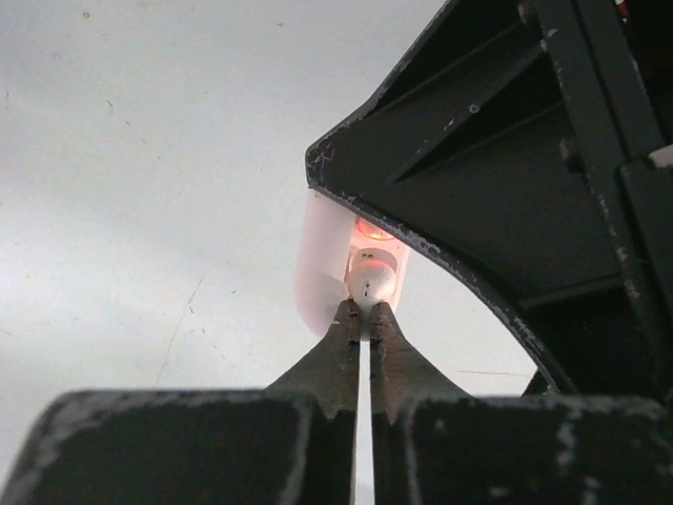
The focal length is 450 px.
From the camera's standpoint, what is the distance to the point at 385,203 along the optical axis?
0.109 metres

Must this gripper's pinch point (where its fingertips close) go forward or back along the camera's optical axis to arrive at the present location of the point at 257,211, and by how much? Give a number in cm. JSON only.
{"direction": "forward", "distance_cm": 20.4}

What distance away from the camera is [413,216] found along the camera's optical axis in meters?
0.101

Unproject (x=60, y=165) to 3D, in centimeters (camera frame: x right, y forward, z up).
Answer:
(-19.1, 32.8, 6.0)

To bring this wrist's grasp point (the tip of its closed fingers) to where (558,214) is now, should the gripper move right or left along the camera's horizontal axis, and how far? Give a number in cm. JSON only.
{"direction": "right", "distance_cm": 2.9}

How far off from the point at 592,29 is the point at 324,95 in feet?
0.970

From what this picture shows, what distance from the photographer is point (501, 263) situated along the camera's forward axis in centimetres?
8.3

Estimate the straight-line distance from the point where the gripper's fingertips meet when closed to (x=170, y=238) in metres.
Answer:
0.241

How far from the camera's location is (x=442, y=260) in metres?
0.088

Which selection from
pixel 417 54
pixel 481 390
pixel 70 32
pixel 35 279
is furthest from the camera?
pixel 481 390

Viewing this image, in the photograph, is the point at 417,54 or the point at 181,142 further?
the point at 181,142

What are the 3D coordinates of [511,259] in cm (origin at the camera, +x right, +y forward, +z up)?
(3.2, 8.1, -0.1)

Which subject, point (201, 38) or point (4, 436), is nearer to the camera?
point (201, 38)

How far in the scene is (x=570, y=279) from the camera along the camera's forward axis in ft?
0.238

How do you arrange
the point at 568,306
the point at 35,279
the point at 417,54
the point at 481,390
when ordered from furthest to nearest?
the point at 481,390 > the point at 35,279 > the point at 417,54 > the point at 568,306

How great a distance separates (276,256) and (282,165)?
0.231 feet

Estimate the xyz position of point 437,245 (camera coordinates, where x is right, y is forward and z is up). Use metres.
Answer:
(0.021, 0.091, 0.001)

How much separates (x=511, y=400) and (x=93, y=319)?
374 mm

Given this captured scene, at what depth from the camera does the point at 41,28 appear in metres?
0.311

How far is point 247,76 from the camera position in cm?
33.4

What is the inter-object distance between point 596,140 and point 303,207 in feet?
0.996

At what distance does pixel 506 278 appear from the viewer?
8.1 cm

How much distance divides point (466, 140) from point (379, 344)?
0.160ft

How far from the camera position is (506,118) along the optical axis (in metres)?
0.086

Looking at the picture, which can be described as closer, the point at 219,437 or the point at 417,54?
the point at 219,437

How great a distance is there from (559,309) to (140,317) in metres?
0.343

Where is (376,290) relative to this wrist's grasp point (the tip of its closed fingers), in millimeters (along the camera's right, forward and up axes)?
(3, -5, 7)
